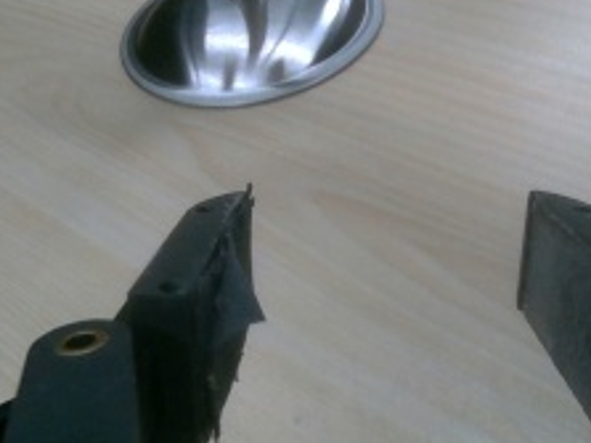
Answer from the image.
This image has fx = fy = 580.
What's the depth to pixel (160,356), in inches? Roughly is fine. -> 3 in
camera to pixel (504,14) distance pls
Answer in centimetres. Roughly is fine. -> 28 cm
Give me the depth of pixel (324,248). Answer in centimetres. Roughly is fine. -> 22 cm
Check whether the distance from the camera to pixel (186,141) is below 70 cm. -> Yes
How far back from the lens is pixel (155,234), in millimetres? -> 239 mm
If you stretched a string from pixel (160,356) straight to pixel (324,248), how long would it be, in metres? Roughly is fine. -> 0.15 m
